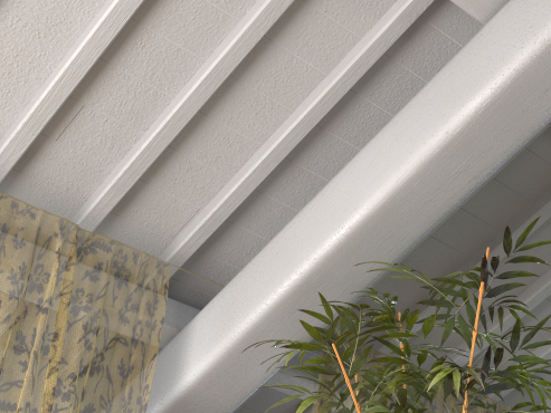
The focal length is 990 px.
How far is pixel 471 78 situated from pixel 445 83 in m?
0.13

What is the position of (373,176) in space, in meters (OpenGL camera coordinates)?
(0.36, 0.11, -3.61)

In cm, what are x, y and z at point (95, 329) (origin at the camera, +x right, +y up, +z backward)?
(-175, -121, -991)

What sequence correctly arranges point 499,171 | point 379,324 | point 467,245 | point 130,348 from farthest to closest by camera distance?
point 130,348 > point 467,245 > point 499,171 > point 379,324

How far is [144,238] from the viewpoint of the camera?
430cm

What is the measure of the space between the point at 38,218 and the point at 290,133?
23.3ft

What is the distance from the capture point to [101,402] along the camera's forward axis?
32.7 feet

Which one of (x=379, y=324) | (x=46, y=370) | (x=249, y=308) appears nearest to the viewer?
(x=379, y=324)

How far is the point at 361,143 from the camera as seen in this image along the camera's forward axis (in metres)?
4.11

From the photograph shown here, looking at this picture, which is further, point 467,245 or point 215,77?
point 467,245

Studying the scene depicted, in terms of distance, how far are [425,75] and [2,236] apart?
7.35 meters

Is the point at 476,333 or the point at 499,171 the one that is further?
the point at 499,171

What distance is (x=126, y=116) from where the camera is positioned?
152 inches

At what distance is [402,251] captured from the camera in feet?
12.3

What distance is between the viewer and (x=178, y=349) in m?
4.24

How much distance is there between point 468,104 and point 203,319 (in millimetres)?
1507

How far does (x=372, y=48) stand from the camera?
12.2ft

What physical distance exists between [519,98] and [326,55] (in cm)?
82

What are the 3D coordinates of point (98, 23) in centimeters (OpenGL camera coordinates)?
(-61, 63, -350)

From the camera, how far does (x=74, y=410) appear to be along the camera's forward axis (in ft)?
30.8

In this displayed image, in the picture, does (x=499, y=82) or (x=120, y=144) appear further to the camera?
(x=120, y=144)

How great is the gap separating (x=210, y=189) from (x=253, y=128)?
35 centimetres

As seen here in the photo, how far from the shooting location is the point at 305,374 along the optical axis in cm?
472
